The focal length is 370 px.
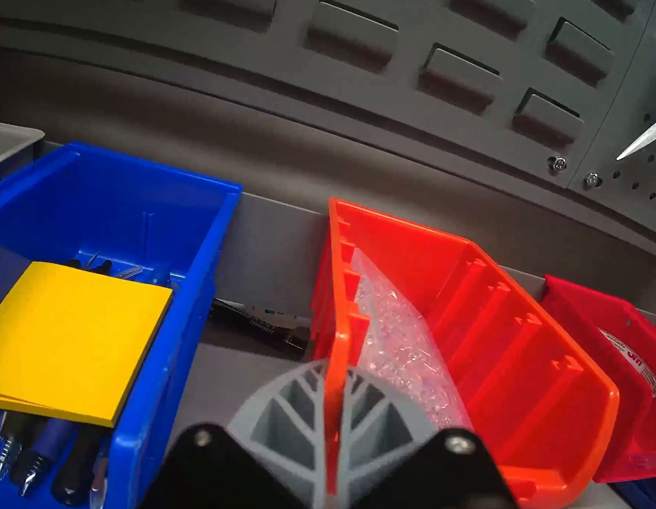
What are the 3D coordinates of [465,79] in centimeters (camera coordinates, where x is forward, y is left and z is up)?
(22.0, -8.6, 10.9)

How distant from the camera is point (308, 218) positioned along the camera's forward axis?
22.9 centimetres

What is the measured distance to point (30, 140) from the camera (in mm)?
182

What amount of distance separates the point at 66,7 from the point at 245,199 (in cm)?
16.2

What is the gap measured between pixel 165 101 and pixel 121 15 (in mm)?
129

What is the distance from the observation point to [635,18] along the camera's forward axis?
205 millimetres

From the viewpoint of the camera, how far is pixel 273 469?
70 mm

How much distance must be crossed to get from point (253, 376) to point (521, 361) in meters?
0.217

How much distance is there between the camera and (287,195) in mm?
374

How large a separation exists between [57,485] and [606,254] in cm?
57.4

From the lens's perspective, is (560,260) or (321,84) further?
(560,260)

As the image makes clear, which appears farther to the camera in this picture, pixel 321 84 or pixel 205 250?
pixel 321 84

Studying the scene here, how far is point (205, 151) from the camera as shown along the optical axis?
0.347 m

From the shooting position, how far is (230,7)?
0.197m

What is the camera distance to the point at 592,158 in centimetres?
25.6

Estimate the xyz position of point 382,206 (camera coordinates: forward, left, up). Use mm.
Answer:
(384, -59, 50)

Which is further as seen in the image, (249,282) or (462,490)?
(249,282)

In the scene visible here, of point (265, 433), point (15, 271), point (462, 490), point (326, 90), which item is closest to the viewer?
point (462, 490)

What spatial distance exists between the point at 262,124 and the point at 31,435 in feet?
0.971

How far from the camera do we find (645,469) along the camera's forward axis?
0.614 feet

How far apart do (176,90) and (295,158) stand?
0.406 ft

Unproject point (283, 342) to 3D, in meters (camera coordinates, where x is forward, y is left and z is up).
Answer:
(0.336, 0.041, -0.082)

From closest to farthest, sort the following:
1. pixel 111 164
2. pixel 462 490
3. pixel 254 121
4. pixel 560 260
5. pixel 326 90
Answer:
pixel 462 490 → pixel 111 164 → pixel 326 90 → pixel 254 121 → pixel 560 260
